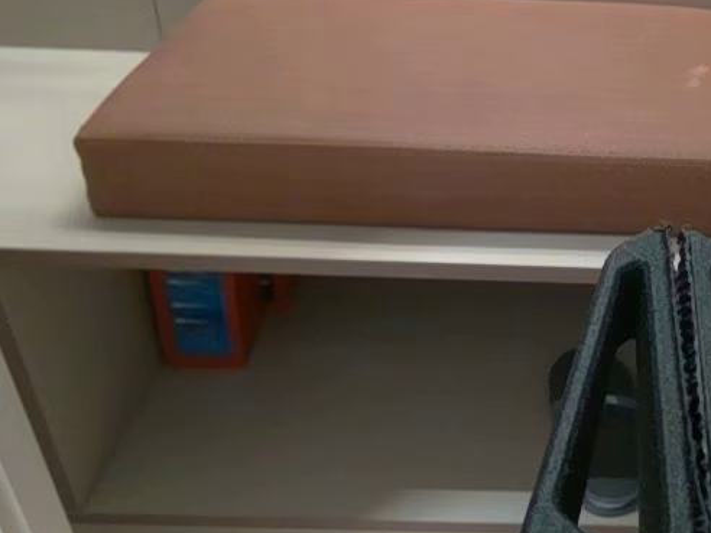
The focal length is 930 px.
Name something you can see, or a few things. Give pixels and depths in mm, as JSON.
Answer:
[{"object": "brown cushion", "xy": [447, 106], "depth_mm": 959}]

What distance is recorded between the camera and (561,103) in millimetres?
952

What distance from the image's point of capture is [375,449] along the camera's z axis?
1200 mm

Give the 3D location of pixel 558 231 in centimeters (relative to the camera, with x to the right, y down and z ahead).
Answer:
(20.0, -3.4, 90.7)

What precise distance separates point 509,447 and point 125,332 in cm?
50.3

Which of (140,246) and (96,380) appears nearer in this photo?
(140,246)

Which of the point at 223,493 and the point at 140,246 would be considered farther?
the point at 223,493

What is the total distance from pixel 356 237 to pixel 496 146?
6.42 inches

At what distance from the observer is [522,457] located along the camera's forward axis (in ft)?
3.78

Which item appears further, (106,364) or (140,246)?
(106,364)

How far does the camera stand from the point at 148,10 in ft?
4.43

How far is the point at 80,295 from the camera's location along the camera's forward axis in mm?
1174

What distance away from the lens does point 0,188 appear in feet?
3.50

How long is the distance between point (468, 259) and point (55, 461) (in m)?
0.55

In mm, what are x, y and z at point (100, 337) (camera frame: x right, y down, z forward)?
(-290, 87, 1217)

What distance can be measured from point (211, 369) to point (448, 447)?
0.36 meters

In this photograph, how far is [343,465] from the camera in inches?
46.65

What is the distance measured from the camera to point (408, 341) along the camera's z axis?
134.9cm
